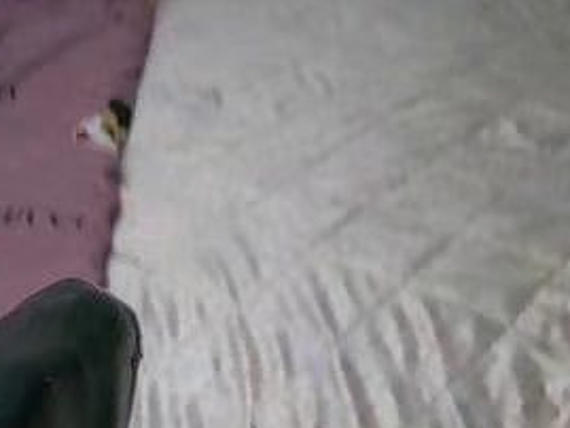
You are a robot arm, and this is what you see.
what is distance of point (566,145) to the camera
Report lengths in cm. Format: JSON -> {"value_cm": 90.3}
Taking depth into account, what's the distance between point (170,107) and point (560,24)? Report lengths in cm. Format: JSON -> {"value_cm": 57.4}
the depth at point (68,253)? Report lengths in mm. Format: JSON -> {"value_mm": 739}
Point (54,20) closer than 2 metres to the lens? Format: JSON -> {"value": true}
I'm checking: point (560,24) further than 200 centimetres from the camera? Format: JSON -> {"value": false}
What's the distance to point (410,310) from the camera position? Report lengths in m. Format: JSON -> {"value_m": 0.675}
